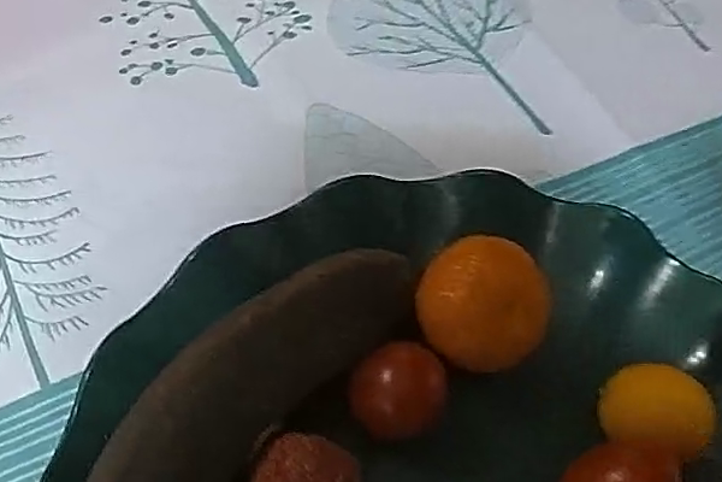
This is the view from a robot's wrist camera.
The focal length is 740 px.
Quick one: is the red tomato at pixel x=395, y=394 under 4.5 centimeters wide?
yes
What's the distance to the red tomato at pixel x=395, y=394 from the camera position? Tell me briefly.
Close to 20.1 centimeters.
